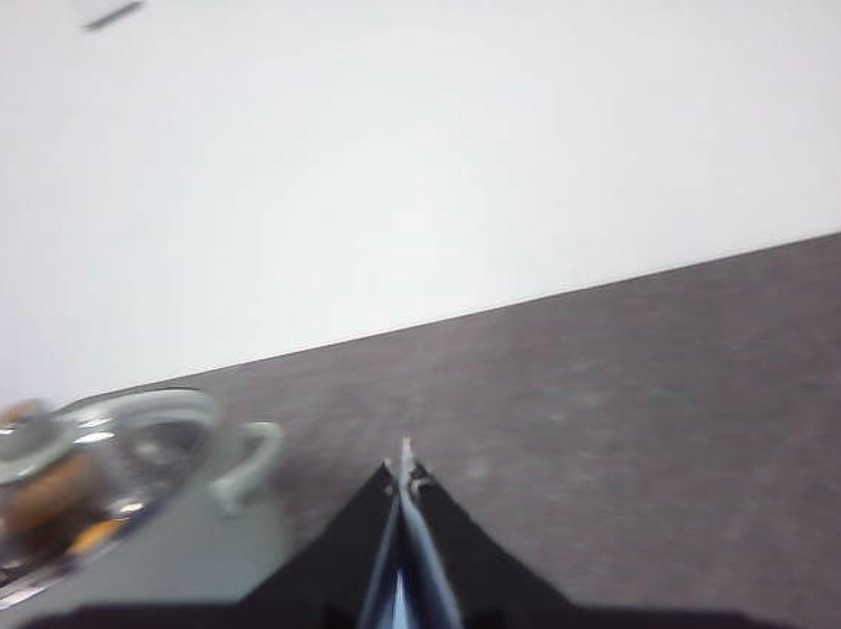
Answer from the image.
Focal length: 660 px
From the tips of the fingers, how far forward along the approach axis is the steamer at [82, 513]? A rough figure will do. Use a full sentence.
Measured along the approach axis, the fingertips are short of the steamer at [82, 513] by 29 centimeters.
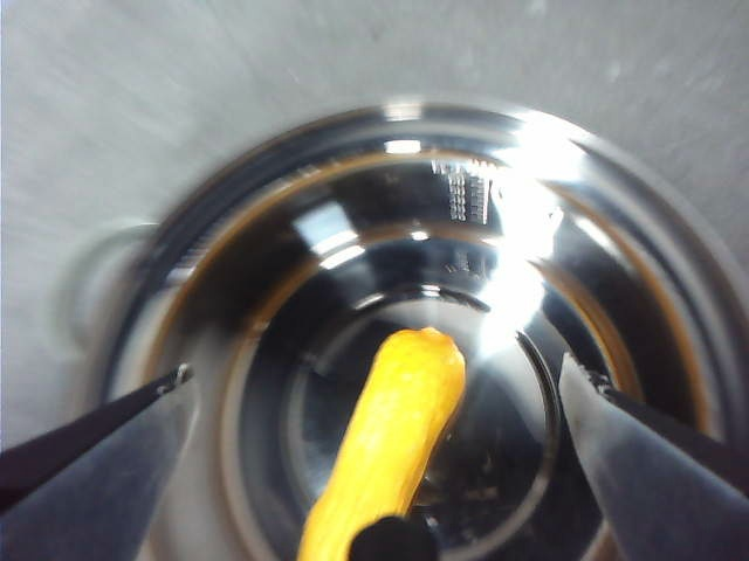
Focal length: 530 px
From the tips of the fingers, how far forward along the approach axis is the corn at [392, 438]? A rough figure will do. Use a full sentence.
Measured along the approach axis, the fingertips are short of the corn at [392, 438] by 6 centimeters.
